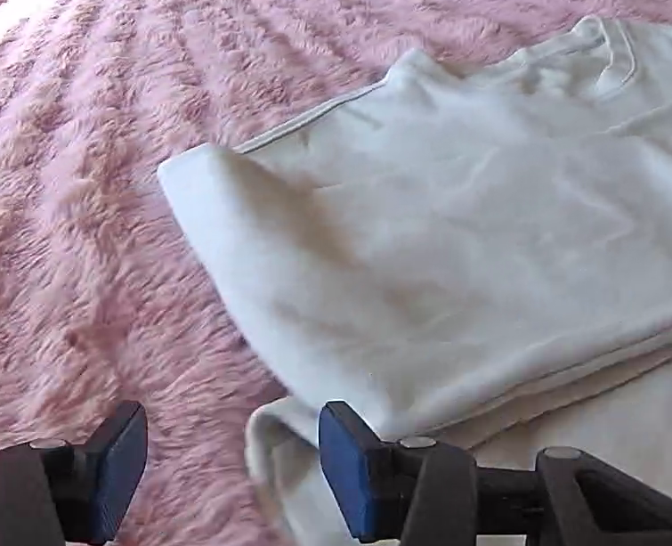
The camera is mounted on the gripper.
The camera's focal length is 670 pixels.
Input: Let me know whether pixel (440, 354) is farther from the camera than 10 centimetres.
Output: Yes.
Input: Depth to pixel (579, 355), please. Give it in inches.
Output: 8.7 inches.
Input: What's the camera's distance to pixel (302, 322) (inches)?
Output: 10.0 inches.
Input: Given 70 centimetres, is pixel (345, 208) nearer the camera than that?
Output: Yes.
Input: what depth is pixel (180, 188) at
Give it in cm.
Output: 34.3 centimetres.
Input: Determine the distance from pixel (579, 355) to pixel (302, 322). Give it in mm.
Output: 105 millimetres.
